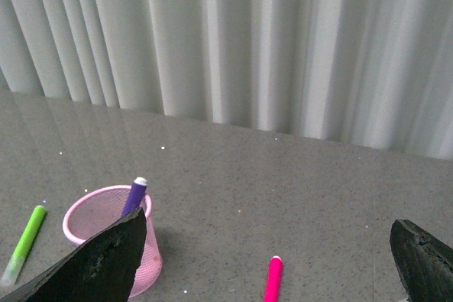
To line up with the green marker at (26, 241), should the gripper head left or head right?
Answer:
left
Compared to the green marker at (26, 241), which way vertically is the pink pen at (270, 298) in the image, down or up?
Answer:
down
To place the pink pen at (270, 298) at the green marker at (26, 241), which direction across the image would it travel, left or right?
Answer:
left
